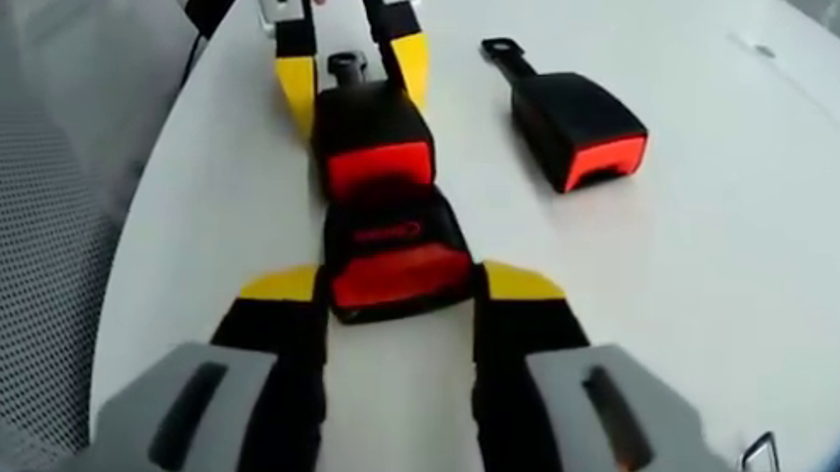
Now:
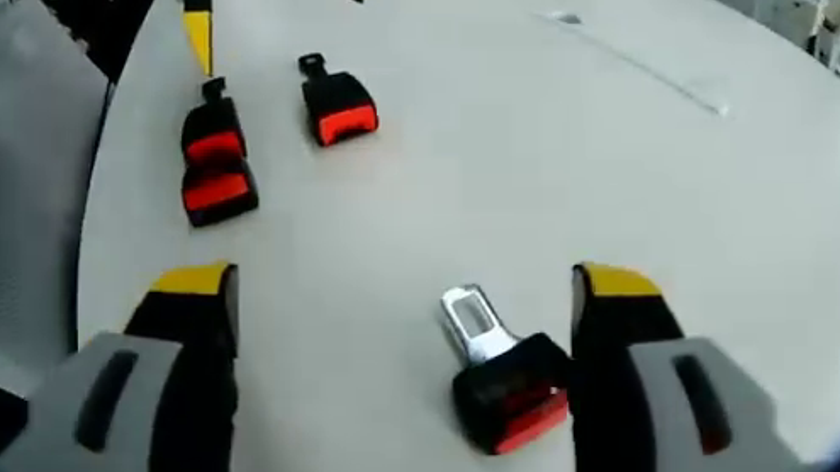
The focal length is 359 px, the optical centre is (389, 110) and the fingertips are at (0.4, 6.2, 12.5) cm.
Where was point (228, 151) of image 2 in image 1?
[415, 178]
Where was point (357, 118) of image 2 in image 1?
[621, 154]
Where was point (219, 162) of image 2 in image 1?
[400, 194]
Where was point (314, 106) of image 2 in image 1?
[562, 126]
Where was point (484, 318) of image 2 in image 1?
out of view
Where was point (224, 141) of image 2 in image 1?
[407, 158]
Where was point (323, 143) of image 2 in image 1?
[563, 186]
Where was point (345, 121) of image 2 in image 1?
[606, 157]
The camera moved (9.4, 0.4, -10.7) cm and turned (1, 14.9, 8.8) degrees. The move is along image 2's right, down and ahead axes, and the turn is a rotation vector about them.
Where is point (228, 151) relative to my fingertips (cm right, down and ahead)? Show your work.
In image 1: (415, 178)
Lens distortion: too large to triangulate
Estimated depth ≈ 24.5 cm
Right of the camera ≈ -11.9 cm
Down from the camera ≈ 3.1 cm
From the fingertips = (right, down, depth) - fingertips = (-11.9, 3.1, 24.5) - (0.4, 6.2, 12.5) = (-12.3, -3.1, 12.0) cm
Between the fingers? no
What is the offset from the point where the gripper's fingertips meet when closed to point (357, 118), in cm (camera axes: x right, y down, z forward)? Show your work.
In image 1: (621, 154)
Lens distortion: too large to triangulate
Estimated depth ≈ 26.8 cm
Right of the camera = (x - centre x) · depth / focal length = (357 - 389) · 26.8 / 359 = -2.4 cm
Down from the camera = (y - centre y) · depth / focal length = (118 - 110) · 26.8 / 359 = 0.6 cm
From the fingertips = (right, down, depth) - fingertips = (-2.4, 0.6, 26.8) - (0.4, 6.2, 12.5) = (-2.8, -5.6, 14.3) cm
Between the fingers? no
